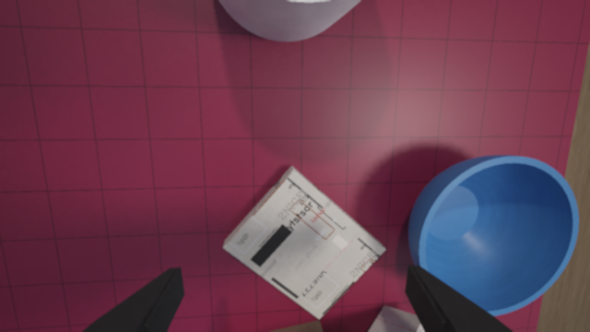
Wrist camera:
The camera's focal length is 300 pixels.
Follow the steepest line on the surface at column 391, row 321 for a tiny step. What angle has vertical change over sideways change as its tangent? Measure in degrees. 90
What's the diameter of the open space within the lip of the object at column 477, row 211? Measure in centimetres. 8.9
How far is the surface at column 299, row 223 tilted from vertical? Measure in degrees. 90
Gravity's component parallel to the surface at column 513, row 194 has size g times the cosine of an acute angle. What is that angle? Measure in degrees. 35
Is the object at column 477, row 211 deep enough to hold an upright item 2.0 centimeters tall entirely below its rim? Yep
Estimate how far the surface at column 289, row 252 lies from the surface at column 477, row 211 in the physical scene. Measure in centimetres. 13.7
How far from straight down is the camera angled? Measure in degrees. 13
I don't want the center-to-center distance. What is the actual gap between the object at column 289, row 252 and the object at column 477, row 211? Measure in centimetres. 1.6
